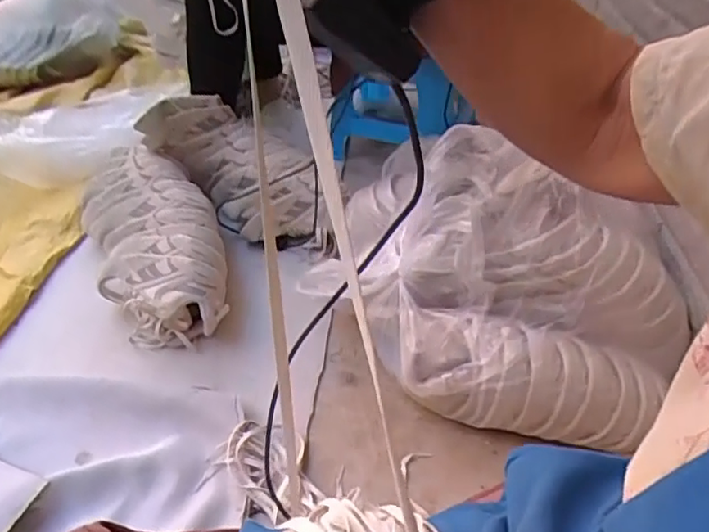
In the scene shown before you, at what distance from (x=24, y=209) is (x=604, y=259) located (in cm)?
120.6

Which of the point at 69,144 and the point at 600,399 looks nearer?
the point at 600,399

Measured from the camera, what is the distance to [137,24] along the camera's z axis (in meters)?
2.297

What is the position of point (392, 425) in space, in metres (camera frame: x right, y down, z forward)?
(0.055, 0.231, 0.894)

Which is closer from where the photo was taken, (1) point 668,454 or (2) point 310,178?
(1) point 668,454

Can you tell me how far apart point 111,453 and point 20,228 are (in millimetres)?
603

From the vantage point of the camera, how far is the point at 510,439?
861 mm

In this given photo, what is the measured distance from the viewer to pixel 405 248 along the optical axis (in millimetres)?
881

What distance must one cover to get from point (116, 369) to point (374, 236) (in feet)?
1.514

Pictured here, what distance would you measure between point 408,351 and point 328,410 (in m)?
0.169

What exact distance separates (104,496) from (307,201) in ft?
2.063

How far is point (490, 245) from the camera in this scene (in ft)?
2.845

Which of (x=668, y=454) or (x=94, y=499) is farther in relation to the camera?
(x=94, y=499)

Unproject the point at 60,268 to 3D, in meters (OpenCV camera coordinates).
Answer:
(-0.552, 0.004, 1.156)

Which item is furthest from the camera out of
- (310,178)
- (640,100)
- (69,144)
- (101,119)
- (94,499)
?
(101,119)

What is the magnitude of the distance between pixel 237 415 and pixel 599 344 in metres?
0.509

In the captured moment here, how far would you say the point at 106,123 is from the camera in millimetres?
1503

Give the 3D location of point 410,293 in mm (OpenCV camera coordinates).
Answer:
(83, 40, 908)

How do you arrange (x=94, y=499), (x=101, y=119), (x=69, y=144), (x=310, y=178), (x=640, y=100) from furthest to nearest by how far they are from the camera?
1. (x=101, y=119)
2. (x=69, y=144)
3. (x=310, y=178)
4. (x=94, y=499)
5. (x=640, y=100)

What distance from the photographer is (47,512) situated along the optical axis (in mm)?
753

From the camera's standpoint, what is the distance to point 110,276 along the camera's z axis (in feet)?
3.345

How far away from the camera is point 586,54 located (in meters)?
0.325

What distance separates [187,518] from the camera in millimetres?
791
